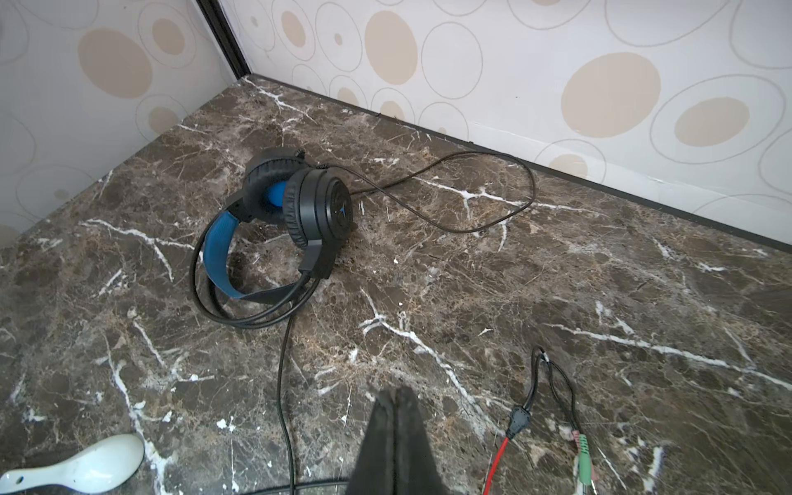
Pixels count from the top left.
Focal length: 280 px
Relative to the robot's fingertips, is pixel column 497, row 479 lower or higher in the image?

Lower

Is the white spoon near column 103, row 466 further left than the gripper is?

Yes

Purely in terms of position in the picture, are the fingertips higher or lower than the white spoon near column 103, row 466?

Higher

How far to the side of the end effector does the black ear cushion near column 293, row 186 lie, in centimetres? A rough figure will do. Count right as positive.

-11

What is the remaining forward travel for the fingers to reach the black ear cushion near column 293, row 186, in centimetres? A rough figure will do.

25

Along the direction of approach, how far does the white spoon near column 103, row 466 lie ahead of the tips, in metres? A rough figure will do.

0.09

